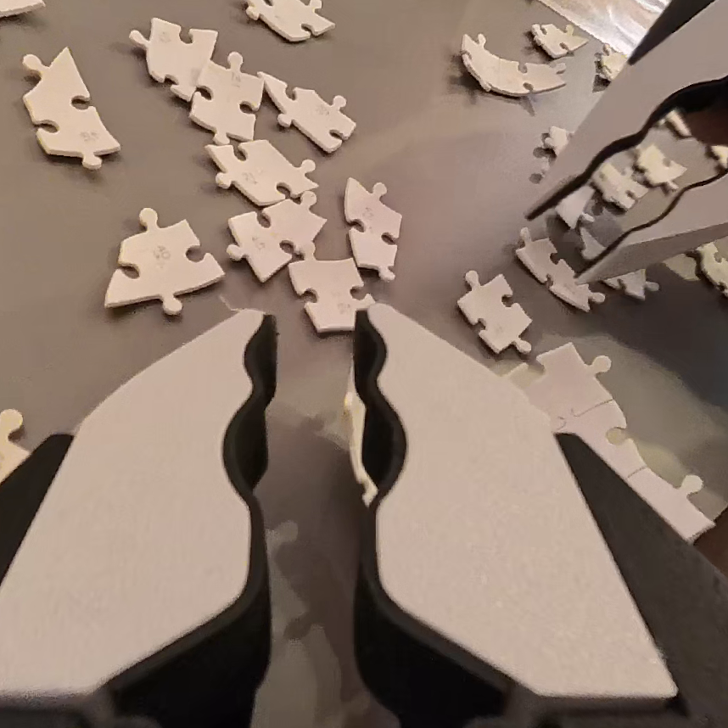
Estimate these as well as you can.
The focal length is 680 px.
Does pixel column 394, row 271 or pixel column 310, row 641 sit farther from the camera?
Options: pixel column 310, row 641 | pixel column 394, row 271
pixel column 394, row 271
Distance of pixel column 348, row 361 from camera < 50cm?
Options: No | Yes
Yes
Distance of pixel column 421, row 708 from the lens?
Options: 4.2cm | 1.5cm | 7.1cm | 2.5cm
7.1cm
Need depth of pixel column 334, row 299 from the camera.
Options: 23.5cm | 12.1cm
23.5cm
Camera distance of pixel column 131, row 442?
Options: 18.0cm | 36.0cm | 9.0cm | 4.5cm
9.0cm
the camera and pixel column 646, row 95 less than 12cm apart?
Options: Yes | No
No
